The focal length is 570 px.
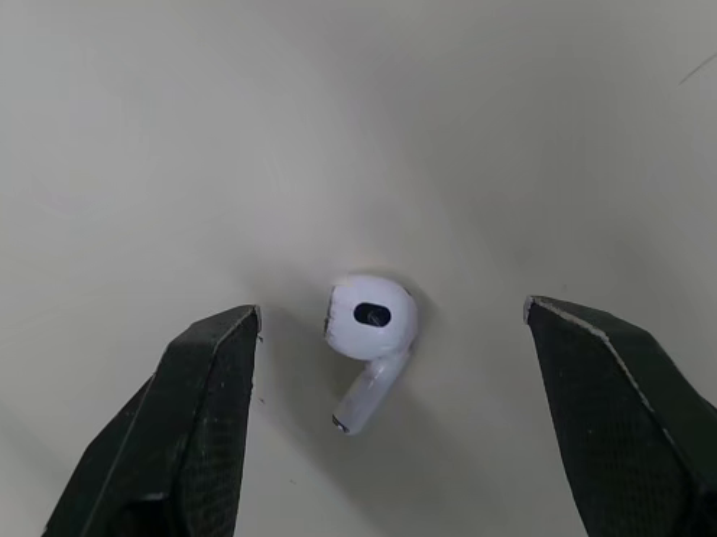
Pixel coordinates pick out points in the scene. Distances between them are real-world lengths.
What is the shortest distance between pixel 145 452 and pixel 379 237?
54mm

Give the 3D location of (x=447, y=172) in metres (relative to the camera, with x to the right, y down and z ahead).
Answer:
(0.016, -0.017, 0.100)

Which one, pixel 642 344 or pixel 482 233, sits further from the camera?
pixel 482 233

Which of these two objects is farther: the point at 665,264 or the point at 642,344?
the point at 665,264

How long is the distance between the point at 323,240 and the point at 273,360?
0.025m

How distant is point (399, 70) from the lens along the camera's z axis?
9.6cm

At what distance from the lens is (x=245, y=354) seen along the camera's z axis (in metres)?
0.098

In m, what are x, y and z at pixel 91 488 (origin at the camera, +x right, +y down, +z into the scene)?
(-0.029, 0.024, 0.060)

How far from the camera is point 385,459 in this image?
0.108m

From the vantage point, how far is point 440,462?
0.108 meters

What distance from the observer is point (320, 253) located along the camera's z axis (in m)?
0.102

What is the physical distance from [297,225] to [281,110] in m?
0.020

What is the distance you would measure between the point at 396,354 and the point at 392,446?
1.9cm

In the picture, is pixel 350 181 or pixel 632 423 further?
pixel 350 181

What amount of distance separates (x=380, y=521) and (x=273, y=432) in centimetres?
2.7

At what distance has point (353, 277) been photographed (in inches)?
4.03

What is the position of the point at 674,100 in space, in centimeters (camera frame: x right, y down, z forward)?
(5.5, -2.9, 9.8)

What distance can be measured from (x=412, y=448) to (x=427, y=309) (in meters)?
0.027

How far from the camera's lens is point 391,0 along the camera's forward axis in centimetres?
9.4

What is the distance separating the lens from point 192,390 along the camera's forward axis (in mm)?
69

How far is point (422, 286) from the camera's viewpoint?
10.3 cm
